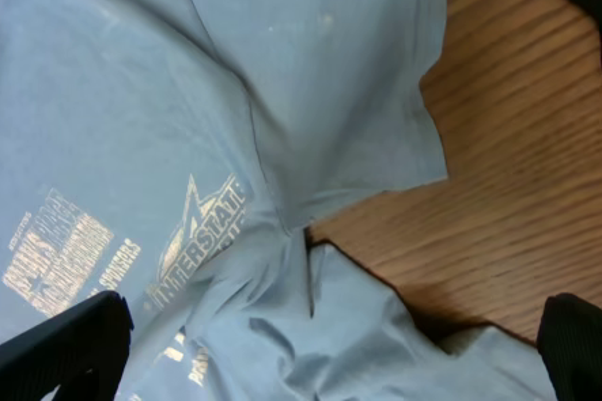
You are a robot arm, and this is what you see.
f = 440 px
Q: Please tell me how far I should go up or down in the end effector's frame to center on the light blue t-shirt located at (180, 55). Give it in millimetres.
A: up by 18 mm
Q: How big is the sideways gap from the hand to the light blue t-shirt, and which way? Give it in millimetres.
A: left by 90 mm
